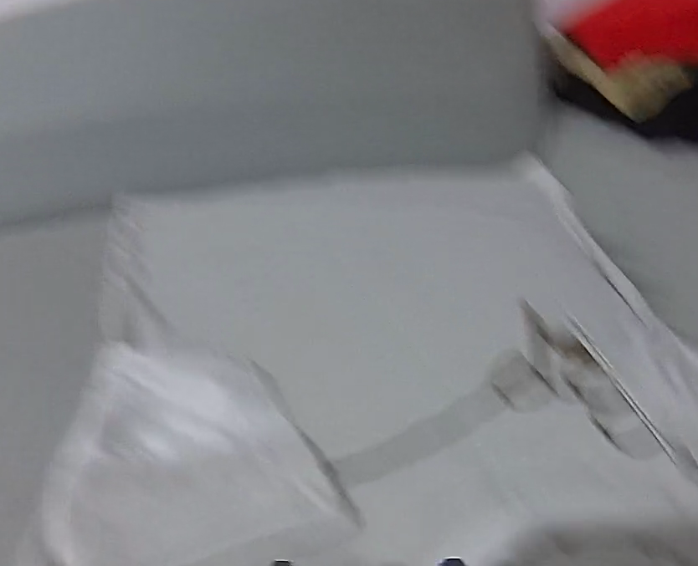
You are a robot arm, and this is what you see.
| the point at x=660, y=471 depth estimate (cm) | 25.7 |
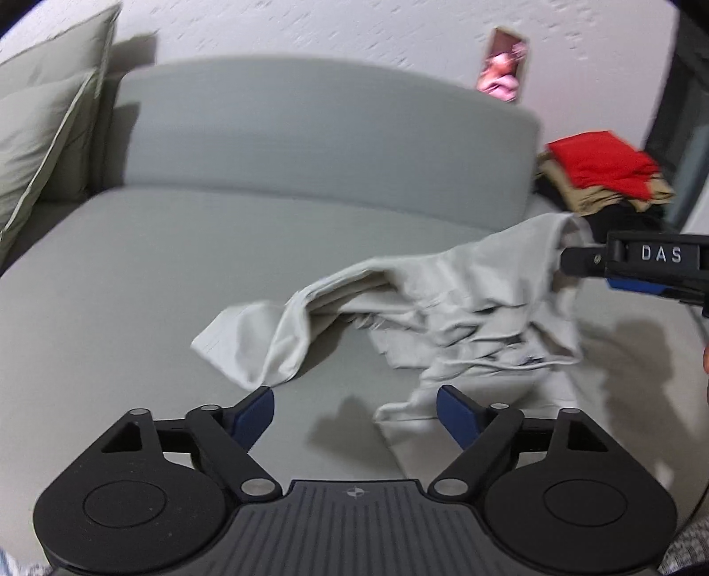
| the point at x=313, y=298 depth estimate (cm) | 24.9 |
